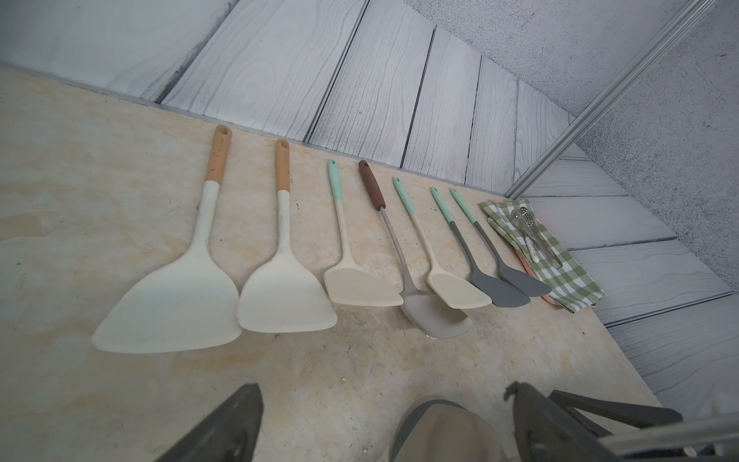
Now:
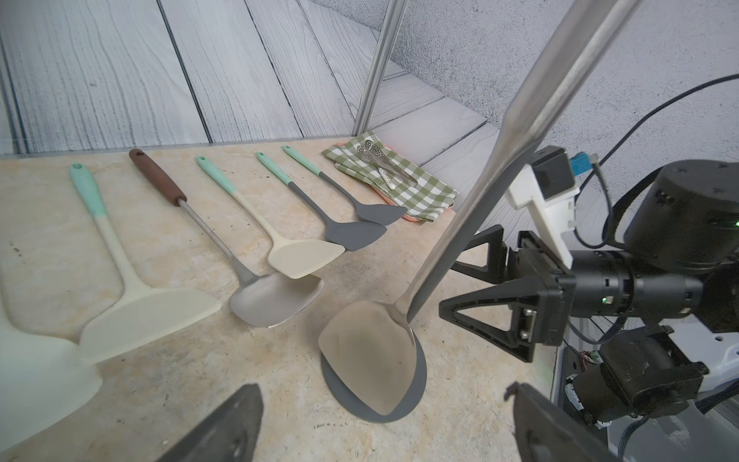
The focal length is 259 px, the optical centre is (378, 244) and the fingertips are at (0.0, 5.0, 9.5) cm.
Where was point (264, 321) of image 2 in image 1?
[423, 330]
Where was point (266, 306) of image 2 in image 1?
[425, 318]
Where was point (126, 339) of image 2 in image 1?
[348, 295]
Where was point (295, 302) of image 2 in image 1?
[443, 326]
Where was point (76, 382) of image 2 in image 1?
[324, 309]
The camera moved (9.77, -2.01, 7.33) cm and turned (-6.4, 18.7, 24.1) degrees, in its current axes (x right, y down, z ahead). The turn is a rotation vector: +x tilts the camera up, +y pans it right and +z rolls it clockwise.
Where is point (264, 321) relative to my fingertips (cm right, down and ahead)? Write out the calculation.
In image 1: (423, 330)
Lens distortion: small
Without the rotation = (423, 330) rotated by (6.4, -18.7, -24.1) degrees = (364, 291)
Disparity in x = 364 − 264 = 100 px
Pixels from centre = 364 − 378 = -14 px
Depth = (focal length × move right − pixels from centre × move ahead) / disparity = (259 × 9.77 − (-14) × 7.33) / 100 = (2530.43 − (-102.62)) / 100 = 2633.05 / 100 = 26.3 cm
Right of the camera ≈ -11.6 cm
Down from the camera ≈ 7.4 cm
From the fingertips = (right, down, depth) − fingertips = (-11.6, 7.4, 26.3) − (0.0, 5.0, 9.5) = (-11.6, 2.4, 16.8) cm
Between the fingers? no
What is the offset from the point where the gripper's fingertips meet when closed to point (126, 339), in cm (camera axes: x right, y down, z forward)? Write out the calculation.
In image 1: (348, 295)
Lens distortion: small
Without the rotation = (348, 295) rotated by (6.4, -18.7, -24.1) degrees = (280, 296)
Disparity in x = 280 − 126 = 154 px
Pixels from centre = 280 − 378 = -98 px
Depth = (focal length × move right − pixels from centre × move ahead) / disparity = (259 × 9.77 − (-98) × 7.33) / 154 = (2530.43 − (-718.34)) / 154 = 3248.77 / 154 = 21.1 cm
Right of the camera ≈ -20.6 cm
Down from the camera ≈ 7.2 cm
From the fingertips = (right, down, depth) − fingertips = (-20.6, 7.2, 21.1) − (0.0, 5.0, 9.5) = (-20.6, 2.2, 11.6) cm
Between the fingers? no
